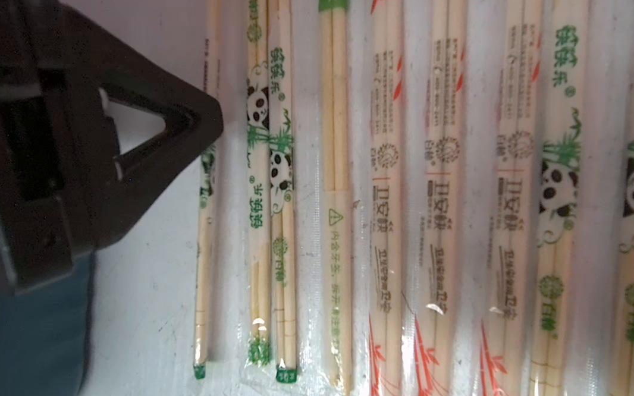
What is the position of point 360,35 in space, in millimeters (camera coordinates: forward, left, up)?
(173, -19, 65)

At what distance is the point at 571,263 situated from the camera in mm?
134

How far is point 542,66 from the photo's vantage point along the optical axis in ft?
0.465

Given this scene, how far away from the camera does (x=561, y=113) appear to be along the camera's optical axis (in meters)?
0.135

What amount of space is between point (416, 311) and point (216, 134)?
0.112m

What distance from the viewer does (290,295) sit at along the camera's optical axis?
0.181 meters

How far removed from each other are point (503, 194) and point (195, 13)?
0.564 ft

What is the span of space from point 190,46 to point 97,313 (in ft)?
0.494

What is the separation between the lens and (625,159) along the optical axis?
0.424ft

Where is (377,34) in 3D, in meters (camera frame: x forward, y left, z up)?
(0.166, -0.026, 0.063)

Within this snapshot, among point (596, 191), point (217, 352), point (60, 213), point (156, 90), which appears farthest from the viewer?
point (217, 352)

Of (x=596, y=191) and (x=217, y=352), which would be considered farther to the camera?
(x=217, y=352)

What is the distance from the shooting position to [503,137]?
144 millimetres

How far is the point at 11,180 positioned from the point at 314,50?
0.123 m

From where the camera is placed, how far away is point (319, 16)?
0.178m

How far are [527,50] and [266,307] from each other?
145mm

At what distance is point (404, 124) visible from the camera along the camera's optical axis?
0.536ft

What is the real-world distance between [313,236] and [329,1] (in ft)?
0.312

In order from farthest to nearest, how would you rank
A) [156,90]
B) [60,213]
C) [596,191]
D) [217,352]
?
[217,352] → [156,90] → [596,191] → [60,213]

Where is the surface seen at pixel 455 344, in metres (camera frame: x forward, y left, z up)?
(0.150, -0.054, -0.053)

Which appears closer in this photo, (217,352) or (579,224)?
(579,224)

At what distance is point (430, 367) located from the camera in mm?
152

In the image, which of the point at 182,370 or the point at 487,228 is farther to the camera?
the point at 182,370
